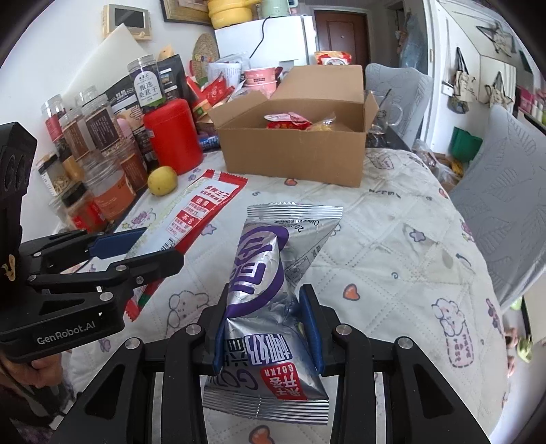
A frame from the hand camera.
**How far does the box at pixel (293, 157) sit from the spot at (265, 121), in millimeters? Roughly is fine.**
226 millimetres

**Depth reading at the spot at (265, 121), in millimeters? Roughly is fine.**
449 millimetres

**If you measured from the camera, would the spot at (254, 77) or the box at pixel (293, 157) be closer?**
The box at pixel (293, 157)

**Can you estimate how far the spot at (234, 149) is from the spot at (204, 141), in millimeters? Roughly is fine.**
194 millimetres

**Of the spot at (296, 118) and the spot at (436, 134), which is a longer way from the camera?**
The spot at (436, 134)

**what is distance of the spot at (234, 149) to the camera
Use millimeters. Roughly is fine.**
320 millimetres

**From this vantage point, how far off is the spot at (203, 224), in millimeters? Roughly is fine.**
142 millimetres

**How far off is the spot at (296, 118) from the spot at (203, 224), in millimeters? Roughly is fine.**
325 millimetres

